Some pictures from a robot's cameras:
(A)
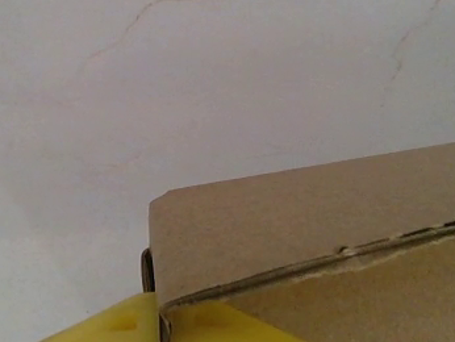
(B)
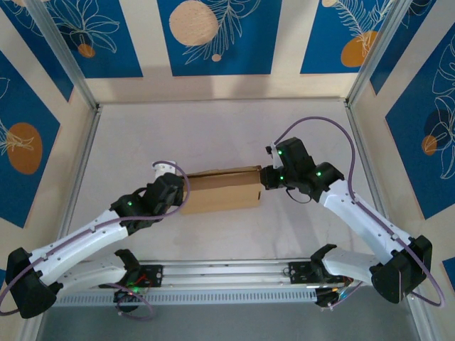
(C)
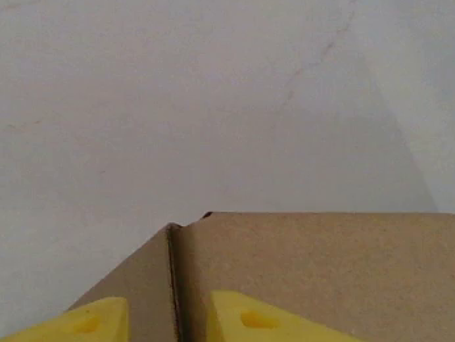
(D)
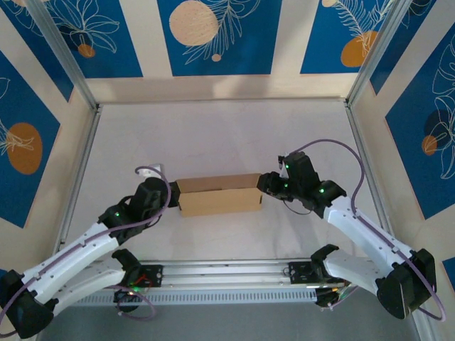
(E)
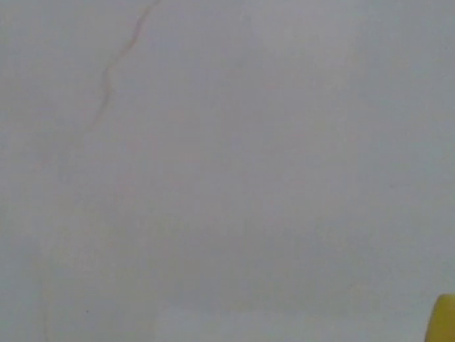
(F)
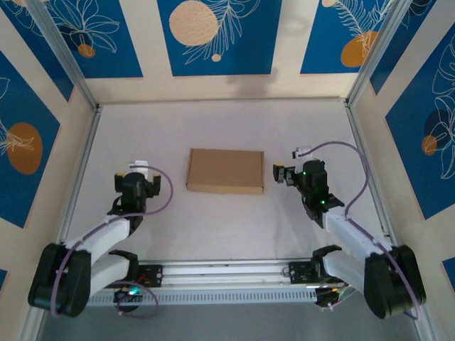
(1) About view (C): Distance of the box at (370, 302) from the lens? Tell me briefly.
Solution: The box at (370, 302) sits about 11.9 centimetres away.
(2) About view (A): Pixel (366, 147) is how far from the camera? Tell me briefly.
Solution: The camera is 30.0 centimetres from pixel (366, 147).
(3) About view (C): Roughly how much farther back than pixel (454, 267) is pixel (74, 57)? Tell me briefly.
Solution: 13.4 centimetres farther.
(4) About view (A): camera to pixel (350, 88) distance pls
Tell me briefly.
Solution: Roughly 31.4 centimetres.
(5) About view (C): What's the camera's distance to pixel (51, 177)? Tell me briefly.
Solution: 24.6 centimetres from the camera.
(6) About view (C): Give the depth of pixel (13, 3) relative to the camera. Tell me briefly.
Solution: 26.5 centimetres from the camera.
